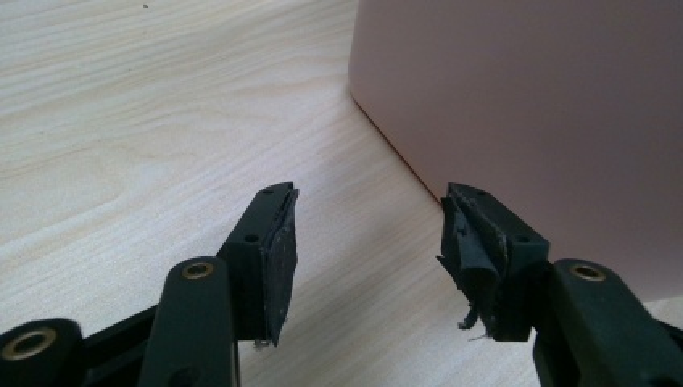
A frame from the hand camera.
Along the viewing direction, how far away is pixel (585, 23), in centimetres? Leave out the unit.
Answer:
7.2
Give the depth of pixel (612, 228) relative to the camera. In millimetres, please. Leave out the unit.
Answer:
89
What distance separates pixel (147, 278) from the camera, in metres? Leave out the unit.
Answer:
0.125
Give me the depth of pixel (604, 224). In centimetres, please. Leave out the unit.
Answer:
9.0
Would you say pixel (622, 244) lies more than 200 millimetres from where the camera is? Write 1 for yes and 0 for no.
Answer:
0
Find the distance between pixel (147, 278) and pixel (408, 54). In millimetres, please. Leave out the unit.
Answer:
123
